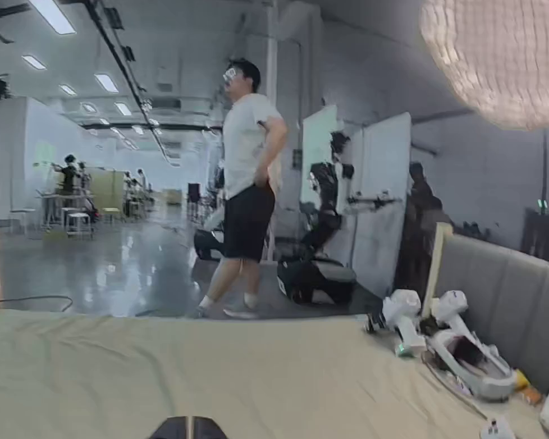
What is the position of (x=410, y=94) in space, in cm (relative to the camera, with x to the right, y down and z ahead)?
(348.3, -319.2, 741.4)

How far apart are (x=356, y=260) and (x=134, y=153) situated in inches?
216.10

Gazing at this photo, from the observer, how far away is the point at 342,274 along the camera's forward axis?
280.7 centimetres

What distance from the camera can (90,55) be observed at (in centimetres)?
564.4

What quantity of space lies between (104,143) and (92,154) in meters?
0.368

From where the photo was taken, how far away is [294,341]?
35.05 inches

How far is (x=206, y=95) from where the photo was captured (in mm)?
7543

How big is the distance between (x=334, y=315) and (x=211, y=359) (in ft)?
6.604

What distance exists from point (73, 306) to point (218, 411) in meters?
2.048

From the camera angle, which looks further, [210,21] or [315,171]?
[210,21]

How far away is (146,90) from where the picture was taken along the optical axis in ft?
23.478

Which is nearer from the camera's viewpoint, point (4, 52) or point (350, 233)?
point (350, 233)

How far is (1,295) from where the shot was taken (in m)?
1.904

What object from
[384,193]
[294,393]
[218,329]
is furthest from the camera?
[384,193]

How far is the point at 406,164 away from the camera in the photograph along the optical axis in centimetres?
277.2

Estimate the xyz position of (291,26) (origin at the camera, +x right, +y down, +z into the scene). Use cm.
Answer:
(40.3, -286.5, 428.2)

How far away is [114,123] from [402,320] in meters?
7.608

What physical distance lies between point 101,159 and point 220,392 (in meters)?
7.247

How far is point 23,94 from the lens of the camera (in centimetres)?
540.9

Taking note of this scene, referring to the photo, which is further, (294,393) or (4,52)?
(4,52)

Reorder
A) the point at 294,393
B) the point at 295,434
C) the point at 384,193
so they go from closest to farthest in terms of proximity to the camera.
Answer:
1. the point at 295,434
2. the point at 294,393
3. the point at 384,193

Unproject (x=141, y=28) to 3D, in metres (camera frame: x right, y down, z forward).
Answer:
(-2.616, -4.480, 6.054)

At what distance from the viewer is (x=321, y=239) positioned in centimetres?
288.1
